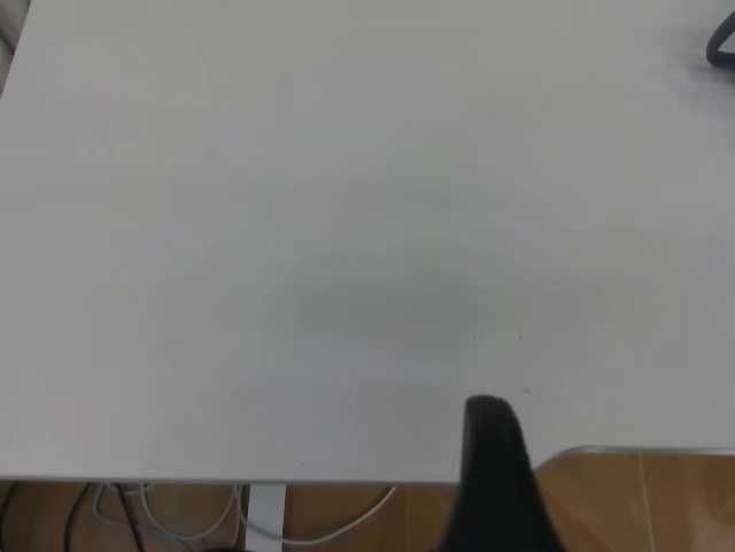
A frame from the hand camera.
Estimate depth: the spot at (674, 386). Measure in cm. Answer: Roughly 47.1 cm.
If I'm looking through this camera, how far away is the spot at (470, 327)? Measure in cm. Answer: About 49.1 cm.
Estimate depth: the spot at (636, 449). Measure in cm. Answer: Around 45.5 cm.
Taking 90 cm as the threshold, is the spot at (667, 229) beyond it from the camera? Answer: No
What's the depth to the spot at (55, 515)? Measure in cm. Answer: It's 125.8 cm away.
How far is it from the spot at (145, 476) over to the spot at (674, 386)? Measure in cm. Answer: Looks like 35.0 cm.
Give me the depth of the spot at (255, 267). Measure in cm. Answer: Approximately 51.4 cm.
